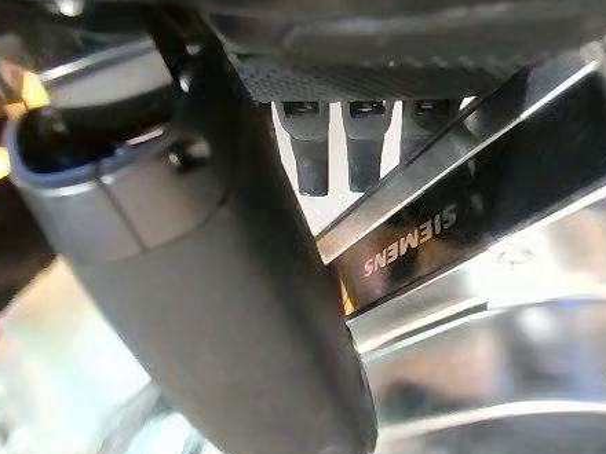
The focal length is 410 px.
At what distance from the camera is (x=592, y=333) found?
5.09 inches

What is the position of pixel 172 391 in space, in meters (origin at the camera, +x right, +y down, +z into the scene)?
(-0.024, 0.031, 0.078)

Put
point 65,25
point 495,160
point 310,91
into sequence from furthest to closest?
point 495,160
point 310,91
point 65,25

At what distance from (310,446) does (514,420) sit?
10.8cm

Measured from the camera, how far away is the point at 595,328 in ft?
0.423

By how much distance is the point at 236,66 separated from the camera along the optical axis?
7.1 centimetres

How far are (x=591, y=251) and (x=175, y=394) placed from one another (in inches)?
4.44

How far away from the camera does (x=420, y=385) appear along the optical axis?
14.9 cm

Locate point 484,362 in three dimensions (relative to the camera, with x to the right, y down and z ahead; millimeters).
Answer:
(62, 47, 136)

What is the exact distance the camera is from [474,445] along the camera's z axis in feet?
0.498

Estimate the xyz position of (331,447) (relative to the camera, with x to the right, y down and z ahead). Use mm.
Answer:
(6, 46, 83)

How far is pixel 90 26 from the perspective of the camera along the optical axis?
0.052m

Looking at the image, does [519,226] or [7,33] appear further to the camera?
[519,226]

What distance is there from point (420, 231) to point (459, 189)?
1.7 centimetres

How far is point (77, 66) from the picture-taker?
5.4 cm

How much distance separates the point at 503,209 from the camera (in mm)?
114

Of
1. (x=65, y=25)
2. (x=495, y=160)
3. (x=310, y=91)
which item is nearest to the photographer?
(x=65, y=25)

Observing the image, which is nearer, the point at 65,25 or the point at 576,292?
the point at 65,25

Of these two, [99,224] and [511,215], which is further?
[511,215]

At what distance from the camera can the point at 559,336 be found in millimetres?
129

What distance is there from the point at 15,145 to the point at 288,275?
0.041 meters

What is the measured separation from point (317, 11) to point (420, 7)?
0.039 feet

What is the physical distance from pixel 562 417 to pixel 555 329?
4.5 cm
